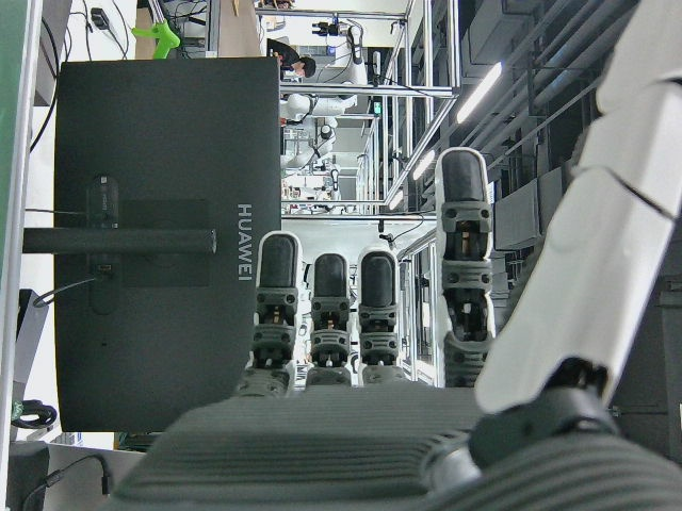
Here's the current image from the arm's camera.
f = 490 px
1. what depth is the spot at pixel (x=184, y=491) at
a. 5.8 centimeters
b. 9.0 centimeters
b
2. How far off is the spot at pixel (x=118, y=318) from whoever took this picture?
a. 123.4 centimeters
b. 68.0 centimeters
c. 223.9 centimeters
b
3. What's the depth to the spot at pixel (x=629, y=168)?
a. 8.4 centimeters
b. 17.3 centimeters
a
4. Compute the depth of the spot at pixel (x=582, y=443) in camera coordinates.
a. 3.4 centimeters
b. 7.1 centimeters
b
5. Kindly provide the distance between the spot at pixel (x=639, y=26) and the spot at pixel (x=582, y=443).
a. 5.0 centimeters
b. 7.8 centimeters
b
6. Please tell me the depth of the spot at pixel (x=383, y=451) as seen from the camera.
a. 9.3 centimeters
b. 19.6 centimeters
a
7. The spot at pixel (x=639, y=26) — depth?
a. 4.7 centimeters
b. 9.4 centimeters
b
